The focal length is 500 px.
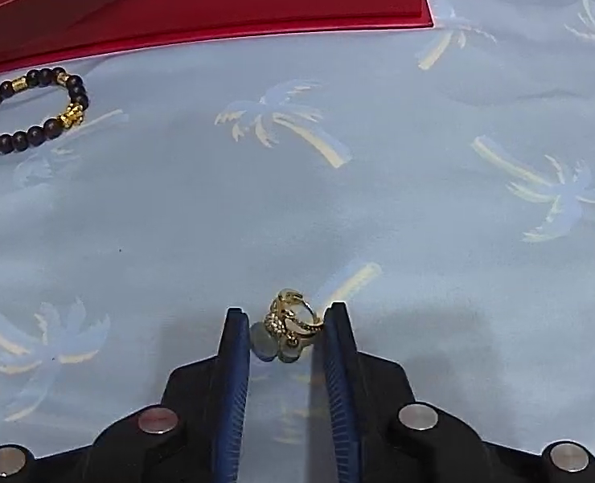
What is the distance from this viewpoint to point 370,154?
16.4cm

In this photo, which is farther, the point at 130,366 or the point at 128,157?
the point at 128,157

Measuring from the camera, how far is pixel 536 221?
0.468 ft

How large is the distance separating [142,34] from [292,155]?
0.11m

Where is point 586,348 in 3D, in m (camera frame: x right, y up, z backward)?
(0.078, -0.030, -0.118)

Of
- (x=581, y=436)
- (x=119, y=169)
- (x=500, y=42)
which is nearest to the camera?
(x=581, y=436)

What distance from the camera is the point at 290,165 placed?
6.50 inches

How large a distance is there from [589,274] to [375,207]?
0.07 metres

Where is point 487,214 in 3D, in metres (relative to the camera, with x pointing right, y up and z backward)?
(0.059, 0.008, -0.146)

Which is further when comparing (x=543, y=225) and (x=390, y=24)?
(x=390, y=24)

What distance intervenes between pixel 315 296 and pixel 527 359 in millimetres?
60

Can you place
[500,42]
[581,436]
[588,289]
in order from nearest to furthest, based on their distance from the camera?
[581,436], [588,289], [500,42]

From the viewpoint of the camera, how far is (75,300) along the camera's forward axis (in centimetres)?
14.2

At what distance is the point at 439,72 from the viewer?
0.613 feet

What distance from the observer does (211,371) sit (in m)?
0.10

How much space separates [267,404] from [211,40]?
16.6 centimetres

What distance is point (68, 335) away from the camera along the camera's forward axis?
0.14 meters

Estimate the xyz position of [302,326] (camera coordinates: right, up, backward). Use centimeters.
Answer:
(0.1, -2.2, -12.7)

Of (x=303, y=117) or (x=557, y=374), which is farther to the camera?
(x=303, y=117)

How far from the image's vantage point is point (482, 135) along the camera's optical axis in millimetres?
165

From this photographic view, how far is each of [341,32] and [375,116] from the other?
0.06 m

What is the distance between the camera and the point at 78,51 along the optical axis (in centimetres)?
22.2

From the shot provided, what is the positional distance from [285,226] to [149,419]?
0.08 meters
